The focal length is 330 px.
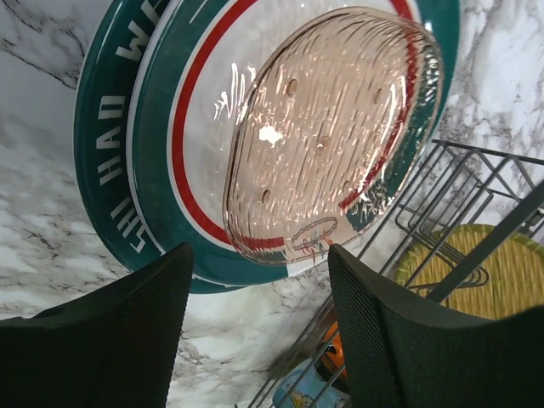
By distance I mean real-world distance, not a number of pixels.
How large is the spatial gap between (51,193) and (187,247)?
7.4 centimetres

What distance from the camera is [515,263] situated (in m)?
0.34

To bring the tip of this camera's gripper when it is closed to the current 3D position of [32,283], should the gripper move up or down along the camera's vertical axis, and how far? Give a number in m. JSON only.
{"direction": "down", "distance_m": 0.021}

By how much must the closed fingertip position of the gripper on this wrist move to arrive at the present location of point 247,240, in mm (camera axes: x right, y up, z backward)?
(-10, -1, -54)

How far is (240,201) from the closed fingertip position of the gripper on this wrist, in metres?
0.04

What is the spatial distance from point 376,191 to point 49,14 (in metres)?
0.21

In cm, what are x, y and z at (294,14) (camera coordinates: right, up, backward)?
(0.9, 8.3, -14.1)

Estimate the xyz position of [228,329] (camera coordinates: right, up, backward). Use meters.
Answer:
(-0.041, -0.108, -0.297)

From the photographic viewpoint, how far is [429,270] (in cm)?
39.1

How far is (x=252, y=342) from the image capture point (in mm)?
332

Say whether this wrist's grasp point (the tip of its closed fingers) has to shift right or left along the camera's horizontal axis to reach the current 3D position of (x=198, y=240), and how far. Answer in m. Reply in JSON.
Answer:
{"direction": "left", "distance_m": 0.034}

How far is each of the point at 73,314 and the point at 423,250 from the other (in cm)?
39.3

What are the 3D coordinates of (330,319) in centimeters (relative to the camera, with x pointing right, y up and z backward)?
(6.5, -12.9, -38.7)

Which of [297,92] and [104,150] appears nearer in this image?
[104,150]

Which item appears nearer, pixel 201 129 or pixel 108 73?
pixel 108 73

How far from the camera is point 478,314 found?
0.36 meters

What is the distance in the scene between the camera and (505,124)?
1.232 feet

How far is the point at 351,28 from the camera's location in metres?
0.16

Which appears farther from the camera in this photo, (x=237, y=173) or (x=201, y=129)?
(x=237, y=173)

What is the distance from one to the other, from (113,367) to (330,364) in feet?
1.02

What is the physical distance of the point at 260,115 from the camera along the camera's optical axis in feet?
0.54

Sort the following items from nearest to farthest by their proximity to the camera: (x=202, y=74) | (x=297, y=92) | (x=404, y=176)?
(x=202, y=74), (x=297, y=92), (x=404, y=176)

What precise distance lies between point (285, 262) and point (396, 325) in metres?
0.16

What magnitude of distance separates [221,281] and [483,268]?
0.31 m

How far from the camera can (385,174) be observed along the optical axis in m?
0.24

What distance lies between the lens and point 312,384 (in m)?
0.34

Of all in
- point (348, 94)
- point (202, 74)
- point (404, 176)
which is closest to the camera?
point (202, 74)
